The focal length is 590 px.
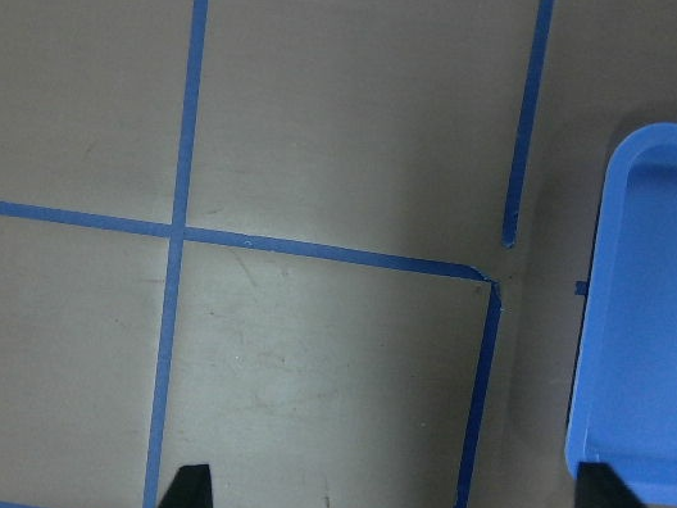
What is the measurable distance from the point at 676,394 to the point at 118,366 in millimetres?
423

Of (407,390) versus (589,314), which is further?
(407,390)

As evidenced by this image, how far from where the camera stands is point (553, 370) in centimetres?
44.2

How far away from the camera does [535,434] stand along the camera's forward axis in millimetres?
449

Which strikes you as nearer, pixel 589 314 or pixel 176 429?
pixel 589 314

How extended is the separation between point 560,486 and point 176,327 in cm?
31.9

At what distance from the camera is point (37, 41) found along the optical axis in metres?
0.432

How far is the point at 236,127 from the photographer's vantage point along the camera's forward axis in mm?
433

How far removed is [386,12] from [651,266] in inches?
10.47

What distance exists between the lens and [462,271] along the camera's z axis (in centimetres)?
43.7

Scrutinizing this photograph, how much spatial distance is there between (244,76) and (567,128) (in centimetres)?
23.5

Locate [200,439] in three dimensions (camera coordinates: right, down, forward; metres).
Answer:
(-0.107, 0.144, 0.463)

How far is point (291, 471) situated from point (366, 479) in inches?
2.28

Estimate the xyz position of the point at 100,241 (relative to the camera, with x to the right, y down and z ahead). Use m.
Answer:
(-0.178, -0.009, 0.448)

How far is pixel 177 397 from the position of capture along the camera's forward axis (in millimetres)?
459

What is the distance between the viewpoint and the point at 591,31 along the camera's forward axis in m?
0.413

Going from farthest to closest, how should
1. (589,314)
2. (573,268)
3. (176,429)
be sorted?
(176,429) > (573,268) > (589,314)

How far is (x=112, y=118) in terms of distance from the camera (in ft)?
1.431

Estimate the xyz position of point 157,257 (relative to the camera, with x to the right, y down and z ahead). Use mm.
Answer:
(-136, 2, 447)

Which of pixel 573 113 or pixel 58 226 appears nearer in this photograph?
pixel 573 113

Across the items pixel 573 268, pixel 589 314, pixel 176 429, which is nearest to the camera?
pixel 589 314

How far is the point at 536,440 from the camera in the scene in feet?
1.474

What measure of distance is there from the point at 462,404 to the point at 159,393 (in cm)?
23.2
